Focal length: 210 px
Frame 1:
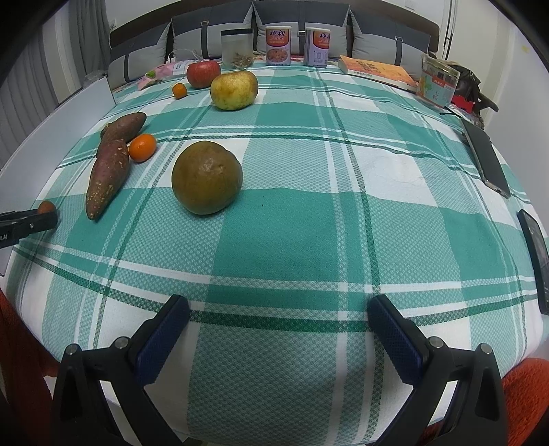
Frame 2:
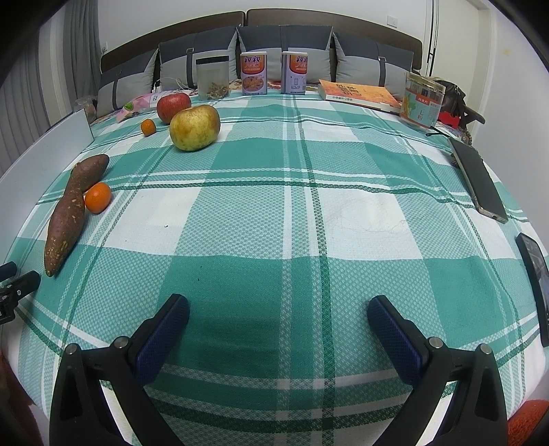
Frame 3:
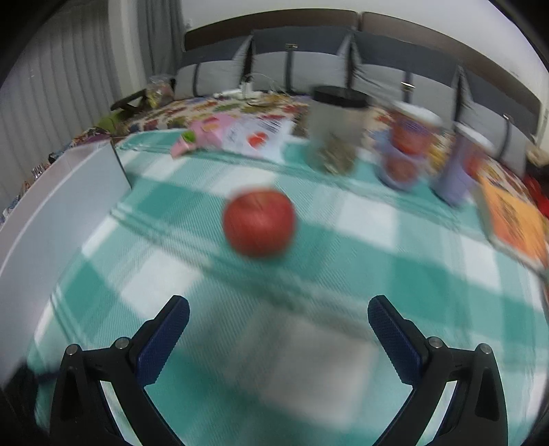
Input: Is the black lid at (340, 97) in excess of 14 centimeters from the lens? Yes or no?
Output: yes
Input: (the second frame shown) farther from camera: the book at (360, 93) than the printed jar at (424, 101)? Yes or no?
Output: yes
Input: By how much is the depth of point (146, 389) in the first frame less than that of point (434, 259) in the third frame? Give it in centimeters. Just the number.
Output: 11.0
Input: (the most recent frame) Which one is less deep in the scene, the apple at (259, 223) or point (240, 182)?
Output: apple at (259, 223)
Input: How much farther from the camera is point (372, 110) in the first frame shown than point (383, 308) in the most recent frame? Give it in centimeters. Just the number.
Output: 16.4
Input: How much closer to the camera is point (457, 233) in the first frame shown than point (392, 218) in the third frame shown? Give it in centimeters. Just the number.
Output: 9.4
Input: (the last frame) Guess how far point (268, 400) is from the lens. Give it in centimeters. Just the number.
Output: 11.9
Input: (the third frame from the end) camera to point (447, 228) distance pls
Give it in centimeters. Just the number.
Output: 13.8
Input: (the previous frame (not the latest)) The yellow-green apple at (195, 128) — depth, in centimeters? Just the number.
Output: 20.5
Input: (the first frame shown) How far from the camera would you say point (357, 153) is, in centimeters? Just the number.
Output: 18.7
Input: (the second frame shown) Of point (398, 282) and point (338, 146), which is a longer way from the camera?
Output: point (338, 146)
